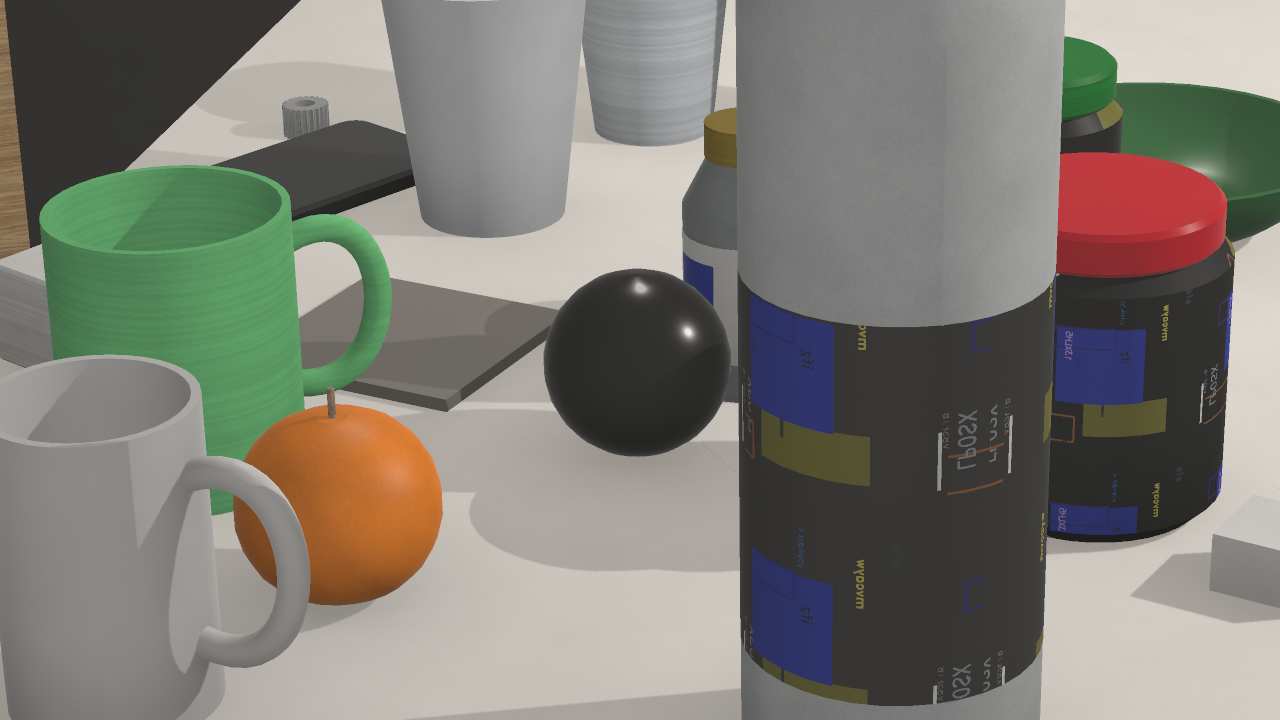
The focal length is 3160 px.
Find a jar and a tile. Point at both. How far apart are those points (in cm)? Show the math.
Jar: at (1137, 347), depth ≈ 102.4 cm
Tile: at (427, 341), depth ≈ 121.3 cm
Offset across the image ≈ 24.3 cm
Depth offset = 121.3 - 102.4 = 18.9 cm
Straight-line distance = sqrt(offset across the image^2 + depth offset^2) = sqrt(24.3^2 + 18.9^2) = 30.8 cm
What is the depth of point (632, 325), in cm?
108.9
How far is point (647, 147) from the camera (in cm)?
142.4
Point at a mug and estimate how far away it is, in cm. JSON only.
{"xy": [124, 545], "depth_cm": 92.2}
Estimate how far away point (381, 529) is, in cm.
99.6
